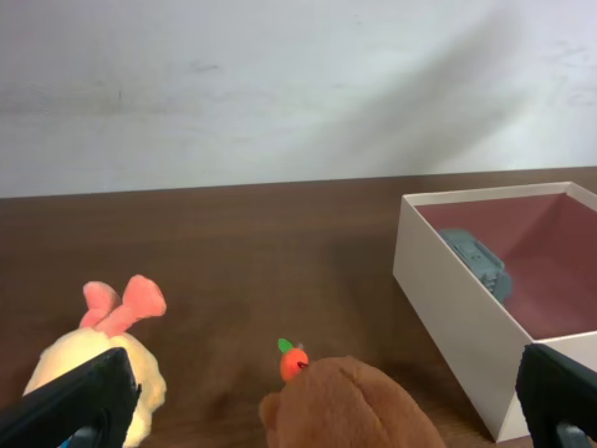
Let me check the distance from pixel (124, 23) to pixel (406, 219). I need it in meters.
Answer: That's roughly 0.421m.
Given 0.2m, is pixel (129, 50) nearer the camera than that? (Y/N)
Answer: N
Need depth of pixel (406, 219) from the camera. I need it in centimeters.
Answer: Somewhere near 37.6cm.
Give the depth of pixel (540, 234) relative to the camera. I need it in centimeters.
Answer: Looks like 41.9cm.
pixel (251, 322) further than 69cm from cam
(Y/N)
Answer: N
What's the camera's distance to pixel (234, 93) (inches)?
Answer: Pixel (234, 93) sits about 22.3in away.
